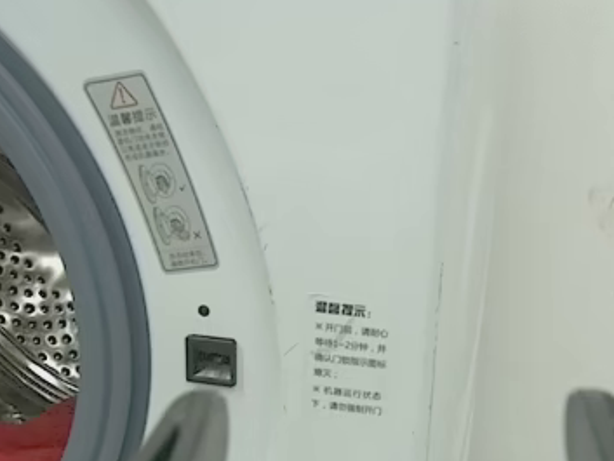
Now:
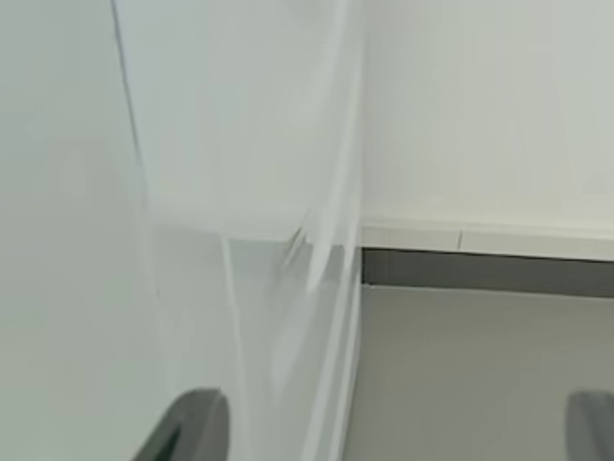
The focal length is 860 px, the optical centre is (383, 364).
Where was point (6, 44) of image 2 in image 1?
out of view
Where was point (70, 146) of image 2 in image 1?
out of view
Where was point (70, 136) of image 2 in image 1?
out of view
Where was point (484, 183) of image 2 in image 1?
out of view
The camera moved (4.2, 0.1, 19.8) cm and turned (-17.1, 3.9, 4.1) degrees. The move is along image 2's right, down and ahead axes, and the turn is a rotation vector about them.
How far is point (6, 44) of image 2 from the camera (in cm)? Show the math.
In image 1: out of view, so can't triangulate
Depth: about 15.7 cm
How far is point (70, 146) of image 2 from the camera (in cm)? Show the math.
In image 1: out of view, so can't triangulate
Depth: about 16.9 cm
